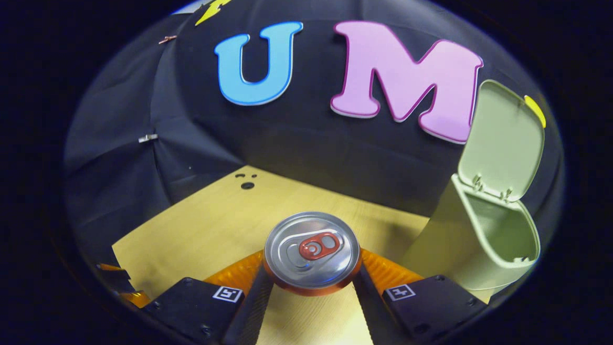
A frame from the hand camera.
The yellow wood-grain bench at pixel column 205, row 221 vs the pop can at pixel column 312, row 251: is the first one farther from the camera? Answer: yes
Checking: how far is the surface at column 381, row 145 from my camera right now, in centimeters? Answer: 39.3 centimeters or so.
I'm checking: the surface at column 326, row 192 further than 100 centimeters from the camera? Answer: no
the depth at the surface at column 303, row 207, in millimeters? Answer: 541 millimeters from the camera.
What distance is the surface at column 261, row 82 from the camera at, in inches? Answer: It's roughly 15.5 inches from the lens.
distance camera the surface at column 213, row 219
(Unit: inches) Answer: Estimated at 17.8 inches.
